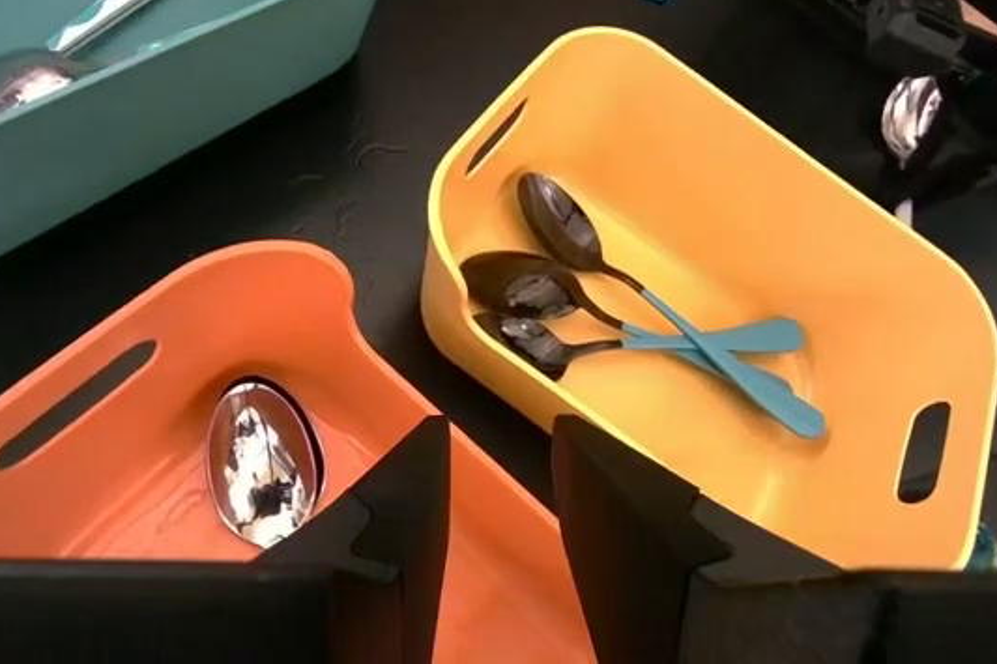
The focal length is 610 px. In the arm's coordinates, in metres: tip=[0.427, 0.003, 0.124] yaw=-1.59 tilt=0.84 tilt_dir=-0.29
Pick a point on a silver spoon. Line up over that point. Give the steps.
Silver spoon: at (264, 459)
Going straight down, the gripper lands at: (372, 532)
Gap right in the picture ≈ -0.041 m
Gap up in the picture ≈ 0.018 m
Picture right, in the arm's axes = (cos(yaw), sin(yaw)) = (cos(-1.59), sin(-1.59)) = (-0.019, -1.000)
Picture up, in the arm's axes = (-sin(yaw), cos(yaw)) = (1.000, -0.019)
Move = gap right * picture right + gap up * picture up = -0.041 * (-0.019, -1.000) + 0.018 * (1.000, -0.019) = (0.019, 0.041) m
Goal = tip + move = (0.427, 0.003) + (0.019, 0.041) = (0.446, 0.044) m
Distance to move = sqrt(0.019^2 + 0.041^2) = 0.045 m
Lined up already (within 0.02 m)? 0.045 >= 0.02, so no
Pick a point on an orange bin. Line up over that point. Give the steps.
Orange bin: at (103, 498)
Going straight down, the gripper lands at: (372, 532)
Gap right in the picture ≈ -0.088 m
Gap up in the picture ≈ 0.005 m
Picture right, in the arm's axes = (cos(yaw), sin(yaw)) = (cos(-1.59), sin(-1.59)) = (-0.019, -1.000)
Picture up, in the arm's axes = (-sin(yaw), cos(yaw)) = (1.000, -0.019)
Move = gap right * picture right + gap up * picture up = -0.088 * (-0.019, -1.000) + 0.005 * (1.000, -0.019) = (0.007, 0.088) m
Goal = tip + move = (0.427, 0.003) + (0.007, 0.088) = (0.434, 0.091) m
Distance to move = sqrt(0.007^2 + 0.088^2) = 0.088 m
Lined up already (within 0.02 m)? 0.088 >= 0.02, so no
